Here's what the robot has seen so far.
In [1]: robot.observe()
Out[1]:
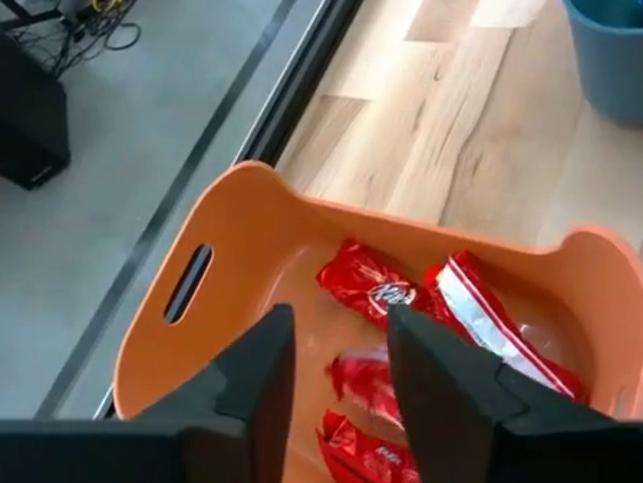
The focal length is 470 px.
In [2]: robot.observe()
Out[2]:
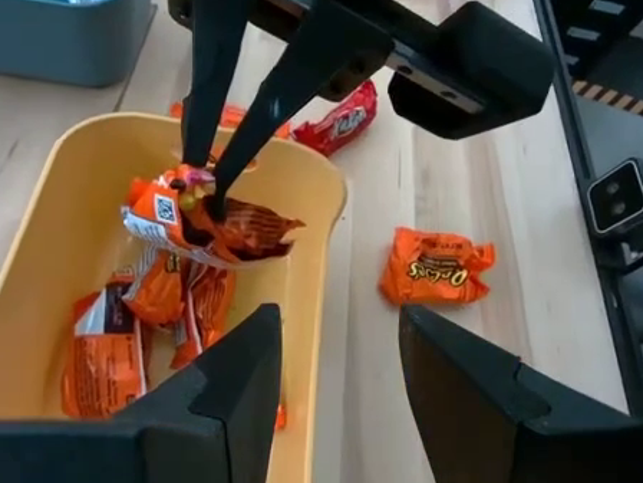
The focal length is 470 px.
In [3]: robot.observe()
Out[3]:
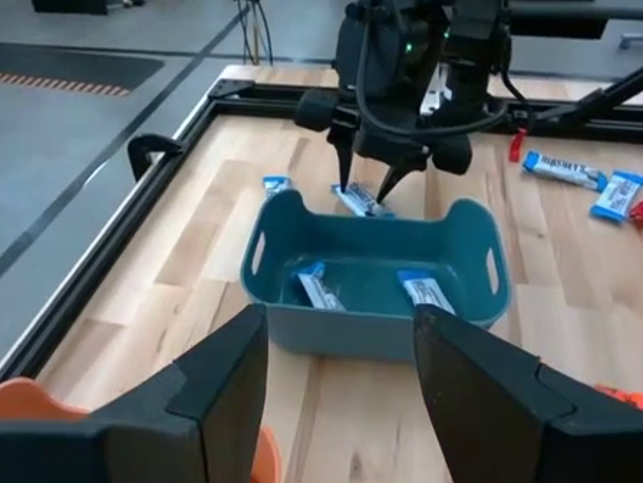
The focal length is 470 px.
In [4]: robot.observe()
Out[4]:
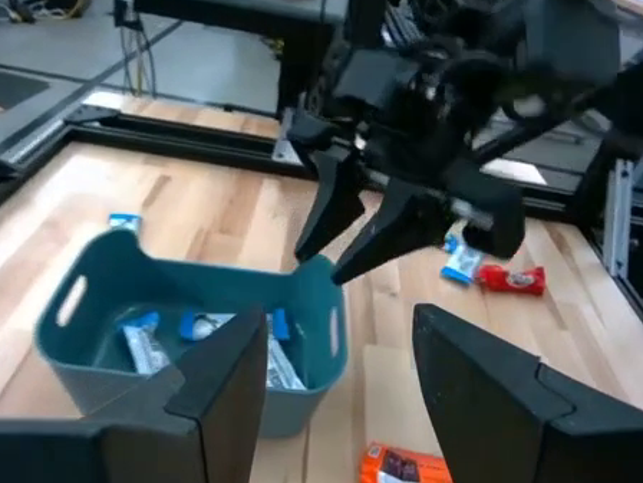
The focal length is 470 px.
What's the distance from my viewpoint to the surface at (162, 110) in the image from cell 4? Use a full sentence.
The range from the camera to the surface at (162, 110) in the image from cell 4 is 72.2 centimeters.
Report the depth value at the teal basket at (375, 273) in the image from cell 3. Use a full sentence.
The teal basket at (375, 273) in the image from cell 3 is at a depth of 45.7 centimeters.
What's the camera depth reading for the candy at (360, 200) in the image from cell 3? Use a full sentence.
Relative to the camera, the candy at (360, 200) in the image from cell 3 sits at a depth of 54.2 centimeters.
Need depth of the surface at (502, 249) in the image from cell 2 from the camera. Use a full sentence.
The surface at (502, 249) in the image from cell 2 appears at a camera distance of 34.1 centimeters.
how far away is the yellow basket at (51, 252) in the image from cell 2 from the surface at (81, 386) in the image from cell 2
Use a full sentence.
The straight-line distance between the surface at (81, 386) in the image from cell 2 and the yellow basket at (51, 252) in the image from cell 2 is 6.5 centimeters.
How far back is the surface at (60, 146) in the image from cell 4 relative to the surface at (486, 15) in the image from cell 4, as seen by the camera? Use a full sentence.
The depth of the surface at (60, 146) in the image from cell 4 minus the depth of the surface at (486, 15) in the image from cell 4 comes out to 29.3 centimeters.
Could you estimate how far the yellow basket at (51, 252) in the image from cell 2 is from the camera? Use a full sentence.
The yellow basket at (51, 252) in the image from cell 2 is at a depth of 21.4 centimeters.
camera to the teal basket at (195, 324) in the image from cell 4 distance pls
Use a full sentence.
The teal basket at (195, 324) in the image from cell 4 has a depth from the camera of 39.5 centimeters.
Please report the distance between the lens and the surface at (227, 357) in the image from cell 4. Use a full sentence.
The surface at (227, 357) in the image from cell 4 has a depth from the camera of 7.6 centimeters.
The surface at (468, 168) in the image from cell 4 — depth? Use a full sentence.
Relative to the camera, the surface at (468, 168) in the image from cell 4 sits at a depth of 27.5 centimeters.
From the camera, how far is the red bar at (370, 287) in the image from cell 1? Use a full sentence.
The red bar at (370, 287) in the image from cell 1 sits 24.8 centimeters from the camera.
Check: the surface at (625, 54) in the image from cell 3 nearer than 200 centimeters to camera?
no
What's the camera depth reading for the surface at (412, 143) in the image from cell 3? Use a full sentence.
The camera is separated from the surface at (412, 143) in the image from cell 3 by 42.0 centimeters.
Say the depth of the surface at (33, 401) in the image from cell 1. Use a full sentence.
The depth at the surface at (33, 401) in the image from cell 1 is 150.3 centimeters.
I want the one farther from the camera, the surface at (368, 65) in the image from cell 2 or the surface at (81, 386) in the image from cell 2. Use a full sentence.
Between the surface at (368, 65) in the image from cell 2 and the surface at (81, 386) in the image from cell 2, the one lying at greater depth is the surface at (81, 386) in the image from cell 2.
